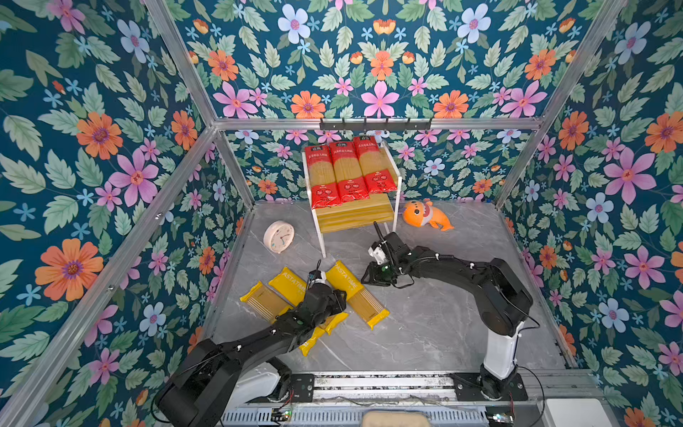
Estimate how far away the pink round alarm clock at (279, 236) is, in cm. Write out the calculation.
Edge pixels: (270, 250), (288, 222)
True size ≈ 12.7 cm
Apparent size = √((288 - 270)² + (250 - 222)²) = 33 px
Focal length ≈ 260 px
Distance from the camera = focal length × true size / apparent size = 260 × 12.7 / 33 = 100.1 cm
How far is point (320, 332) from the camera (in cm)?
85.1
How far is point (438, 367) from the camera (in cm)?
79.6
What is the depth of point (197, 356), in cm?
44.5
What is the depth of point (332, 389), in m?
0.771
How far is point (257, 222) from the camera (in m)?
1.179
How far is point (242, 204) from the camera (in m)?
1.235
